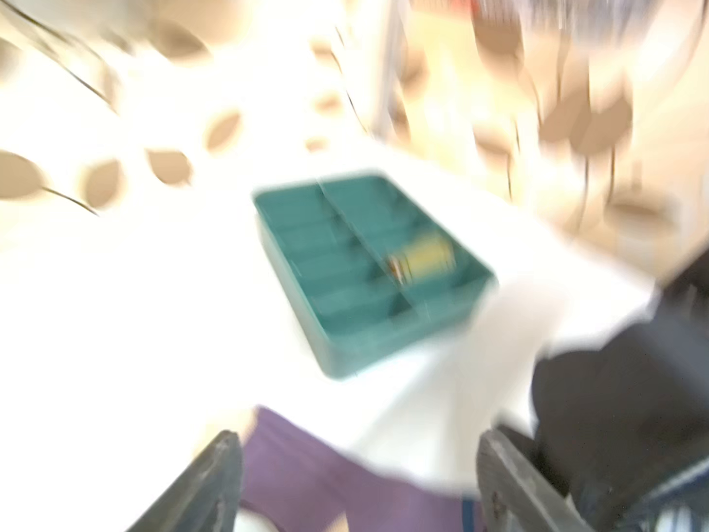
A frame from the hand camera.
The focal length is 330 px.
To center the purple fabric @ (324, 483) on the tool axis, the gripper moves 31 mm left and 205 mm down.
To be in line with the olive sock @ (426, 257), the fingertips should slide 89 mm right.
The forward distance from the fingertips along the gripper's pointing direction to the purple fabric @ (324, 483) is 117 mm.
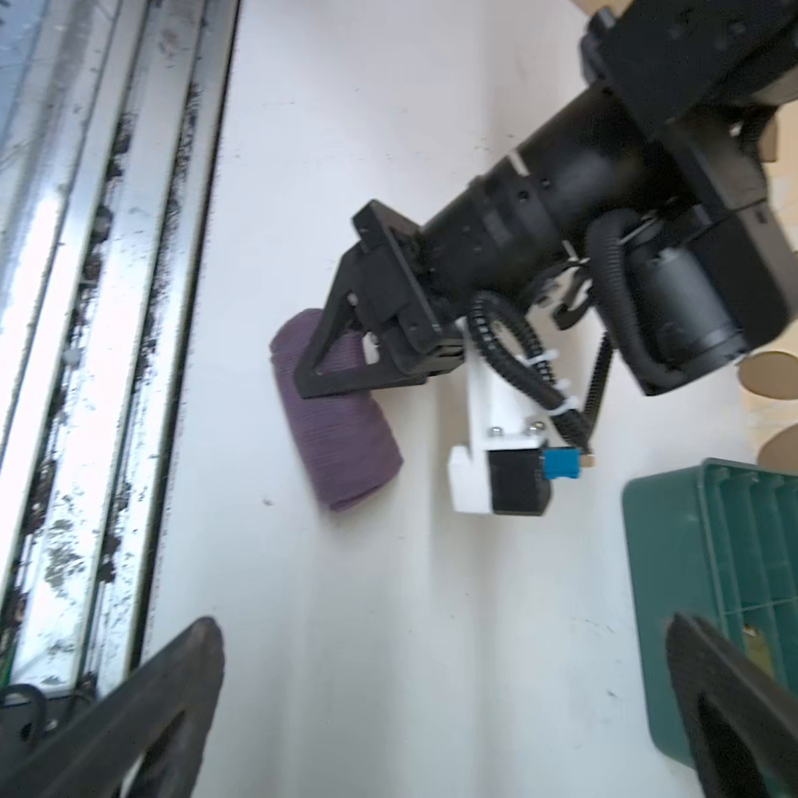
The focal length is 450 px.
To be in line with the dark green divided tray @ (662, 552), the fingertips should slide 191 mm right.
The forward distance from the fingertips along the gripper's pointing direction to the dark green divided tray @ (662, 552) is 223 mm.
